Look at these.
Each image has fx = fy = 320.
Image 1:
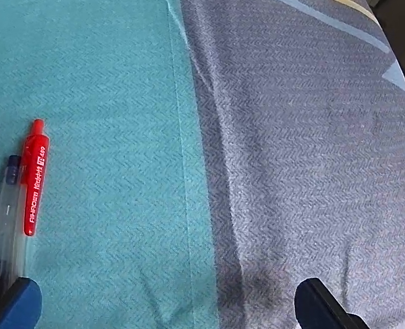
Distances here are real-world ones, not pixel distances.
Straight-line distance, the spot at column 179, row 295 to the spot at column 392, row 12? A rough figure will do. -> 859 millimeters
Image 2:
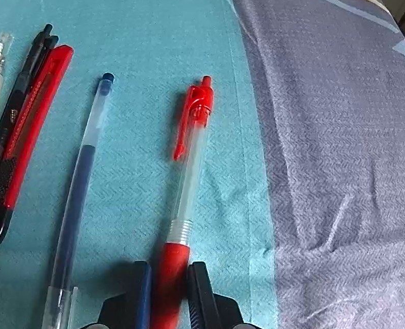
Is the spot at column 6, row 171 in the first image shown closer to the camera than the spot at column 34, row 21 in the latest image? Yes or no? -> Yes
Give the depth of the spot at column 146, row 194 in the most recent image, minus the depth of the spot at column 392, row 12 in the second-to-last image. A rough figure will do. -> -505 millimeters
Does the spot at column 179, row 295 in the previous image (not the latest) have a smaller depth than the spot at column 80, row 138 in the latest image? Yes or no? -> Yes
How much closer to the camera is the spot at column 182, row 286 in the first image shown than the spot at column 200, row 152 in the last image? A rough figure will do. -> 31 millimeters
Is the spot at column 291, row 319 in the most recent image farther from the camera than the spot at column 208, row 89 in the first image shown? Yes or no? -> No
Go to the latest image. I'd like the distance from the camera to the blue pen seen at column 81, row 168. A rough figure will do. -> 136 millimeters
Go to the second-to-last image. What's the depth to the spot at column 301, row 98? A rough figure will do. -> 158 millimeters
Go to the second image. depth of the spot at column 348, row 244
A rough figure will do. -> 134 millimeters
